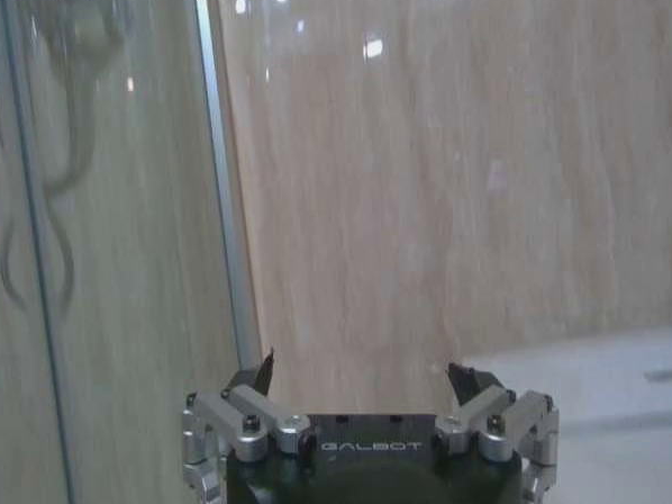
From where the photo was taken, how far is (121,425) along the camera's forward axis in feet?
2.45

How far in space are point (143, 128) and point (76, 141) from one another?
147mm

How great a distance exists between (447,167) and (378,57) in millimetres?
197

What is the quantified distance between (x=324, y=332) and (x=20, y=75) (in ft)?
2.26

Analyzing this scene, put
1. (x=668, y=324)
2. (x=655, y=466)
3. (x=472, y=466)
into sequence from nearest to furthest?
1. (x=472, y=466)
2. (x=655, y=466)
3. (x=668, y=324)

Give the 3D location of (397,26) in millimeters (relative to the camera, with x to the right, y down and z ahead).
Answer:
(112, -305, 659)

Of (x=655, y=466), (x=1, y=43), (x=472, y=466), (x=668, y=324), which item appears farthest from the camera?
(x=1, y=43)

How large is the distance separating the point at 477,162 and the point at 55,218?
2.721ft

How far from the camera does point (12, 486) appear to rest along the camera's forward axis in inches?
31.35

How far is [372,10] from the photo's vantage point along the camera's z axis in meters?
0.67

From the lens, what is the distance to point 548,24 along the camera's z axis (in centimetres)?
59.8

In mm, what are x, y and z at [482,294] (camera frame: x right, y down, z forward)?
(254, 55, 620)

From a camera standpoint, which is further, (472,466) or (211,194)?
(211,194)

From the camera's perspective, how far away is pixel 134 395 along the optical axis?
0.74 metres

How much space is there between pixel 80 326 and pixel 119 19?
465 mm

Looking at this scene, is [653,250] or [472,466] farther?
[653,250]

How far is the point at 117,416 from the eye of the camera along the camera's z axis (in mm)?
750

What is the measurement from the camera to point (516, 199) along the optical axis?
0.61 metres

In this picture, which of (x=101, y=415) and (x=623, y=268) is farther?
(x=101, y=415)

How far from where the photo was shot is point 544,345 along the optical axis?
0.60 meters

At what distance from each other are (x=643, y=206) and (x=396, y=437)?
65.0 cm

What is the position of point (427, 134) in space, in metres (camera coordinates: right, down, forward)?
(0.163, -0.155, 0.644)

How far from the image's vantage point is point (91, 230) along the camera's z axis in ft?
2.46
